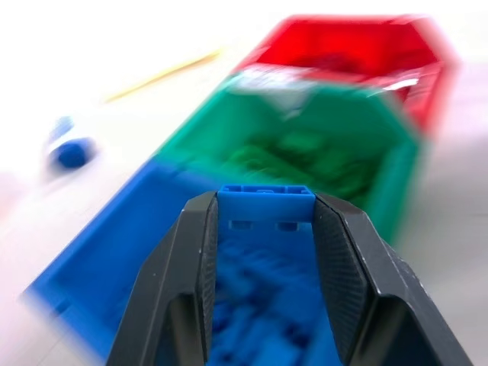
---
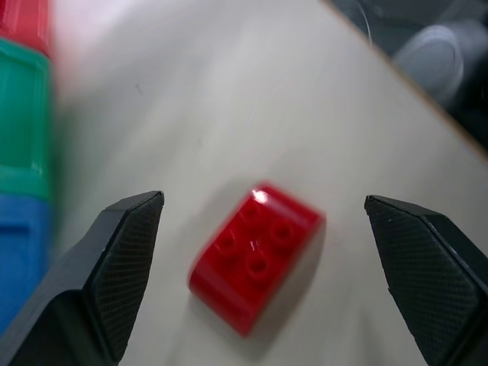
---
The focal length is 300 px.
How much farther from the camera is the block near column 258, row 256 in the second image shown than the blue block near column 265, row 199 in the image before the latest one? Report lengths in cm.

3

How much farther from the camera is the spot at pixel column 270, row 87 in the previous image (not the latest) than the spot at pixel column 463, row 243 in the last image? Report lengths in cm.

19

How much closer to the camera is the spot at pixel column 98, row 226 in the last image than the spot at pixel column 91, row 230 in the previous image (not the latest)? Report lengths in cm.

12

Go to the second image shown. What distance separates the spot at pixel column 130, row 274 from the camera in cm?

7

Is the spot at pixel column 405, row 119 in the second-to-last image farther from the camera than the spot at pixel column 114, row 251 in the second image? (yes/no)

Yes

